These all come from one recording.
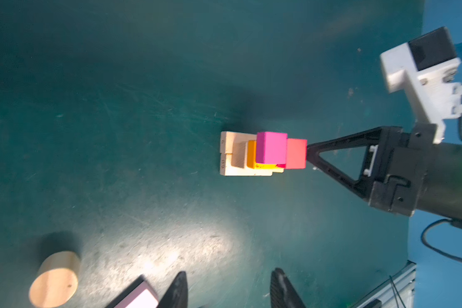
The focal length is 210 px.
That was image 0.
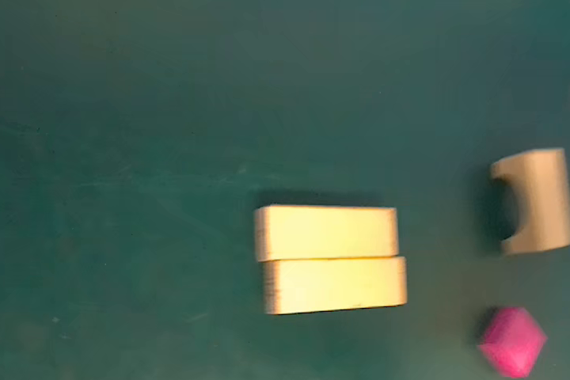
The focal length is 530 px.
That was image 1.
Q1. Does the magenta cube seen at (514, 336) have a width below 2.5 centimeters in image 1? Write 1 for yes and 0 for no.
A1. 0

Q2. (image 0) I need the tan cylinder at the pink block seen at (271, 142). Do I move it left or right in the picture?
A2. right

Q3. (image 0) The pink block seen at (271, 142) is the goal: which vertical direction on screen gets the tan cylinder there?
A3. up

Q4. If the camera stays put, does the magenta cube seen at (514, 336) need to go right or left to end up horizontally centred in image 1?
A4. left

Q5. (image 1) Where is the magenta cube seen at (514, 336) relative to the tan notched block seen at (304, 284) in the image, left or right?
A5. right

